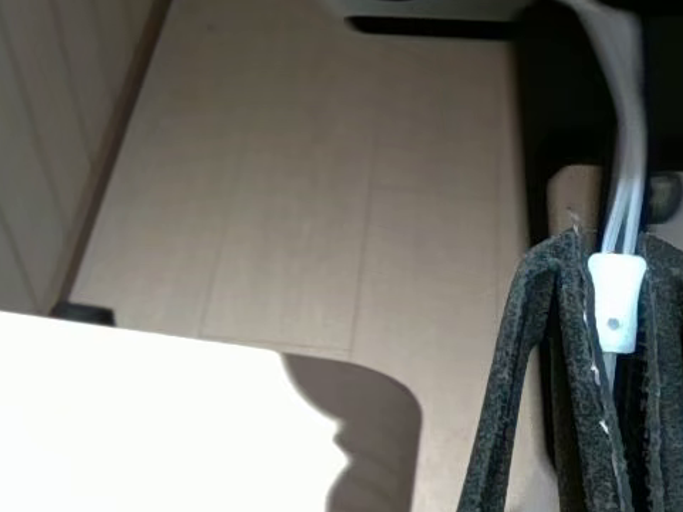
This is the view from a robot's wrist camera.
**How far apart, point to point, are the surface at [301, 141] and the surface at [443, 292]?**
Approximately 0.34 m.

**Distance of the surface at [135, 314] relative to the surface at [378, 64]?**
Best guess: 0.60 m.

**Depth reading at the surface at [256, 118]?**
Close to 1.48 m.

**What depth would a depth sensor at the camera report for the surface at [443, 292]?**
Somewhere near 1.29 m.

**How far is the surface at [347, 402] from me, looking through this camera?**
0.38 m, roughly.

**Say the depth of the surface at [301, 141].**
That's 1.46 m.

